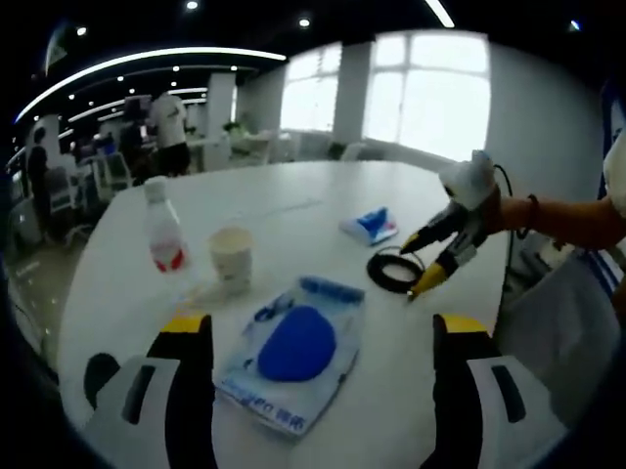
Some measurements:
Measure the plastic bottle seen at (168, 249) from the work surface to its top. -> ~0.169m.
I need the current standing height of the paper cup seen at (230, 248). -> ~0.078m.
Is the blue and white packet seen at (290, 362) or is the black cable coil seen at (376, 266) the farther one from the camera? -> The black cable coil.
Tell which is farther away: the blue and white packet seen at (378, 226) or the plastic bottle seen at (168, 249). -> The blue and white packet.
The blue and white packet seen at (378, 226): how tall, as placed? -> ~0.040m.
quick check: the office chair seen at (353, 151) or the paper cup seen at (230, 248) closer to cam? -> The paper cup.
